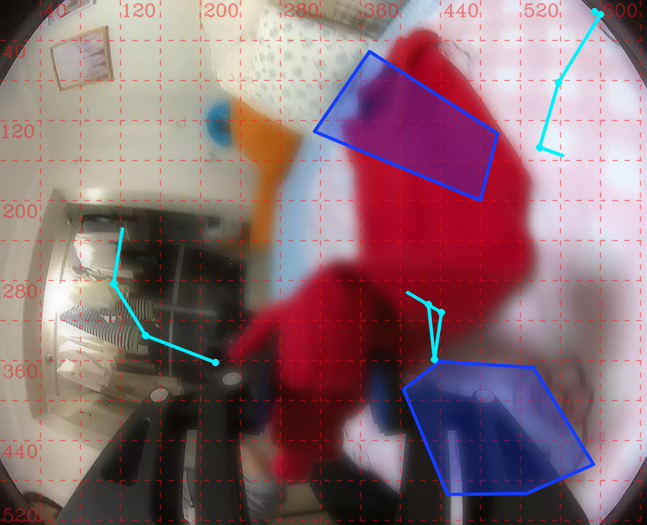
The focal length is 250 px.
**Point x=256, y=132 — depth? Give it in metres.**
It's 1.00 m away.

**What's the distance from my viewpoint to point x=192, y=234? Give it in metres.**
Maybe 2.70 m.

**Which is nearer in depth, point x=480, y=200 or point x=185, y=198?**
Closer: point x=480, y=200

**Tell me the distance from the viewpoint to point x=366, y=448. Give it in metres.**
Close to 0.36 m.

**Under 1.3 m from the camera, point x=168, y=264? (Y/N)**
N

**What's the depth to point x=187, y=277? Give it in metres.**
Roughly 2.68 m.

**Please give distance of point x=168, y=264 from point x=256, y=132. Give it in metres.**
Somewhere around 2.26 m.

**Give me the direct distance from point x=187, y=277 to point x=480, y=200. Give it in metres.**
Somewhere around 3.06 m.

